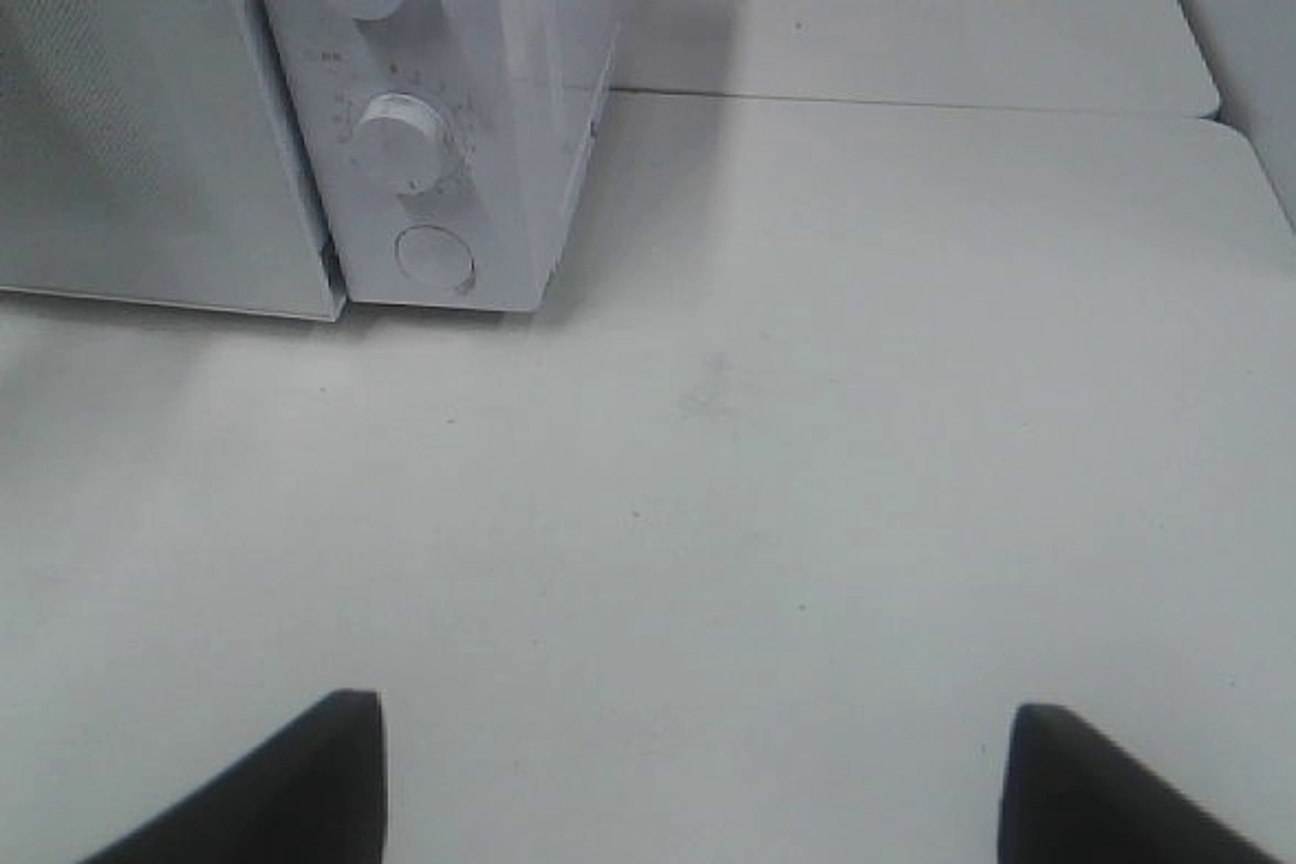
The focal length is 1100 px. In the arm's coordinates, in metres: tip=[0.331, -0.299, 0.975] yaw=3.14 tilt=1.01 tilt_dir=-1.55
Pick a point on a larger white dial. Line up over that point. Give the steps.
Larger white dial: pixel (404, 142)
Where the gripper would land: below the picture
Offset right in the picture ≈ -0.119 m
Offset up in the picture ≈ 0.334 m
Picture right, in the arm's axes = (cos(yaw), sin(yaw)) = (cos(3.14), sin(3.14)) = (-1.000, 0.002)
Picture up, in the arm's axes = (-sin(yaw), cos(yaw)) = (-0.002, -1.000)
Move = offset right * picture right + offset up * picture up = -0.119 * (-1.000, 0.002) + 0.334 * (-0.002, -1.000) = (0.118, -0.334) m
Goal = tip + move = (0.331, -0.299) + (0.118, -0.334) = (0.449, -0.633) m
Distance to move = sqrt(0.118^2 + (-0.334)^2) = 0.354 m
Lined up to begin with (within 0.02 m)? 0.354 >= 0.02, so no
